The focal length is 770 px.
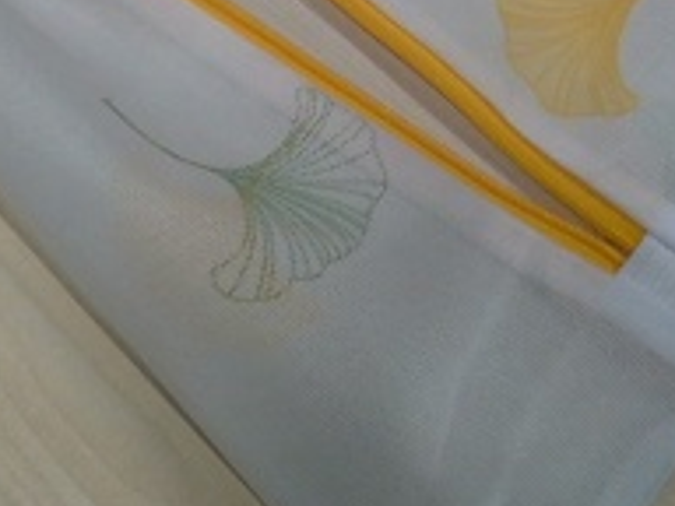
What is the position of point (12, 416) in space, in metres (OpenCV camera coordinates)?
(-0.070, 0.035, 0.160)

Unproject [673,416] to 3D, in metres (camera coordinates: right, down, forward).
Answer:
(0.069, 0.034, 0.167)

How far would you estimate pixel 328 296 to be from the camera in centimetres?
16.7

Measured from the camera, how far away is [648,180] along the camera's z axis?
0.578 feet

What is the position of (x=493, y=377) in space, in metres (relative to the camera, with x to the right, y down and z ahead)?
(0.032, 0.026, 0.165)

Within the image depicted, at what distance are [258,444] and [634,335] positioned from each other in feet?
0.272

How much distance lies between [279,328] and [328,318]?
0.011m

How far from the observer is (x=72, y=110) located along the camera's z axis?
17.4 cm

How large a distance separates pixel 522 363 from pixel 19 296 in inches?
4.33

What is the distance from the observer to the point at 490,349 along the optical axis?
6.55 inches

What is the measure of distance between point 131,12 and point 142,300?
0.071 meters

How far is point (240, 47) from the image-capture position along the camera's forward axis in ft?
0.587

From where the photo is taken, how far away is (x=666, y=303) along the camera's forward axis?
0.170 meters

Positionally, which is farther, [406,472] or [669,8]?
[669,8]

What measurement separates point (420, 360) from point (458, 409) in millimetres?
13

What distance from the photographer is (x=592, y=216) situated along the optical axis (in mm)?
174

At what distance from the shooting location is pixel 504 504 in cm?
16.1

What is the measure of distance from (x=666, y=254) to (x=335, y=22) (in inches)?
3.59

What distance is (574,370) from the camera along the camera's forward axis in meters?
0.166
